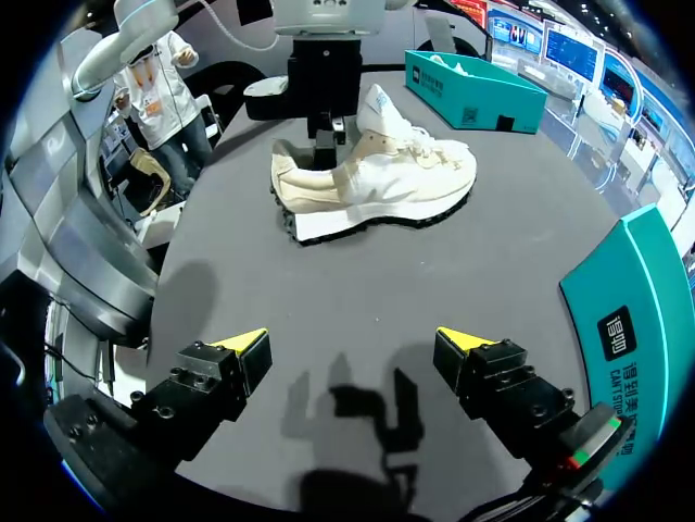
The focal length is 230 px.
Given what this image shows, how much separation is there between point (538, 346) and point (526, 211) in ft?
0.717

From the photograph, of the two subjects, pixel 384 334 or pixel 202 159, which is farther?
pixel 202 159

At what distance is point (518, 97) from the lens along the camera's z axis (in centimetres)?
35.3

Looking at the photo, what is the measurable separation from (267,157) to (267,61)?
2.316 metres

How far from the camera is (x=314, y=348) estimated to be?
0.739 ft

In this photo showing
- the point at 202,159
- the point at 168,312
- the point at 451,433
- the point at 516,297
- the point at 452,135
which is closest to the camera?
the point at 451,433

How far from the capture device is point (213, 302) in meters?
0.264

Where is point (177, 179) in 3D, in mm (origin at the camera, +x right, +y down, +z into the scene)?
(-970, -389, 966)

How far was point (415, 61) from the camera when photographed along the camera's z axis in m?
0.499

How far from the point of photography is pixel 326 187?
0.784ft

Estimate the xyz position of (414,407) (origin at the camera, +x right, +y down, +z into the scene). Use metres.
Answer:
(0.060, 0.153, 0.180)

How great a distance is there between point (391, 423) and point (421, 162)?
0.290 metres

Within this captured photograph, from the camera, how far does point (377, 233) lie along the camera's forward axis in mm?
301

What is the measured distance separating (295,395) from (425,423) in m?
0.133

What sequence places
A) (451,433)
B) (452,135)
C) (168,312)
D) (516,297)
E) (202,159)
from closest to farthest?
(451,433), (516,297), (168,312), (452,135), (202,159)

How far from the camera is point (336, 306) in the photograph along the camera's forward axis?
0.250m

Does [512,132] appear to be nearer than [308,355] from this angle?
No

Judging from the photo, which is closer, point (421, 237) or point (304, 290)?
point (304, 290)

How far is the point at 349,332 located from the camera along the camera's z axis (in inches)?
9.15

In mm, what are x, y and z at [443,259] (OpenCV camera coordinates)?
(113, 11, 269)

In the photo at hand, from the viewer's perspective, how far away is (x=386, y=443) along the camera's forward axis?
6.36 inches

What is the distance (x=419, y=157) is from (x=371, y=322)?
7.84 inches

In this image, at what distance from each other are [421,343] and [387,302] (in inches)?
2.32
